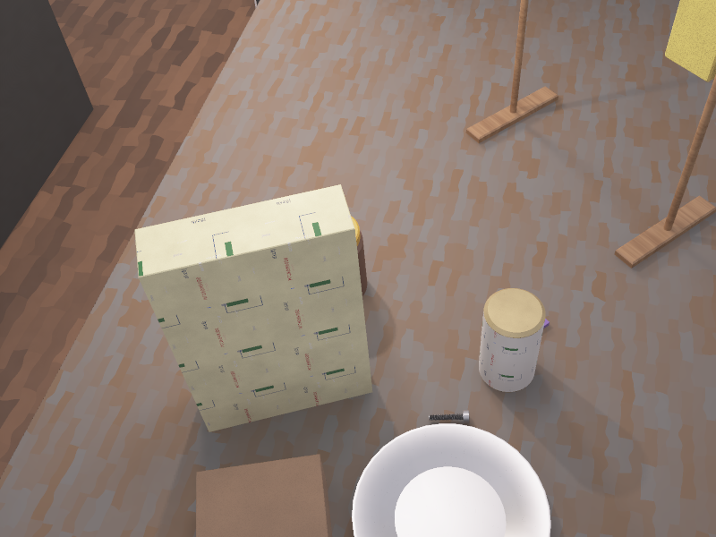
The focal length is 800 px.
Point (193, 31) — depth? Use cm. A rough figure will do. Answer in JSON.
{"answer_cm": 251}
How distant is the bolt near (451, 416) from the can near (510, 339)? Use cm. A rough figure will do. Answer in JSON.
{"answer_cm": 13}
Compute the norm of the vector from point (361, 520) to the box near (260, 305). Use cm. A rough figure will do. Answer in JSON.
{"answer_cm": 25}
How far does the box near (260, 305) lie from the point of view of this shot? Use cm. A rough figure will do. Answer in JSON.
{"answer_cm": 77}
